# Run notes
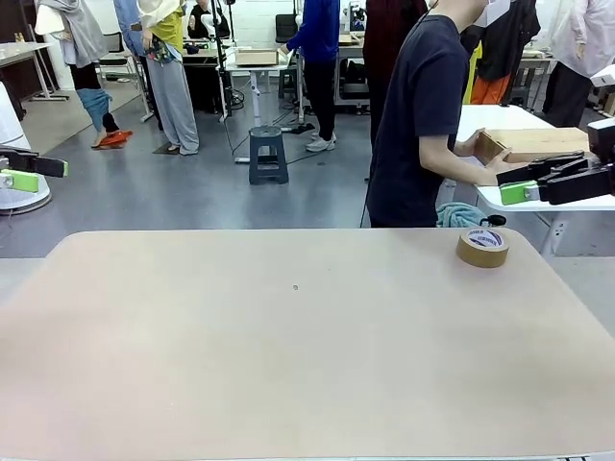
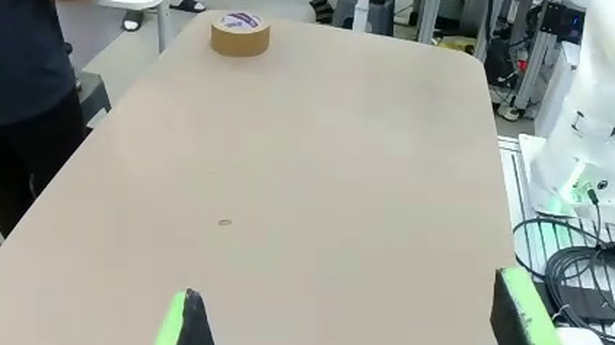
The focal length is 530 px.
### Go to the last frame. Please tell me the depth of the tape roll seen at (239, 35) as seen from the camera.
around 918 mm

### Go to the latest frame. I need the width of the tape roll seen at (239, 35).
around 108 mm

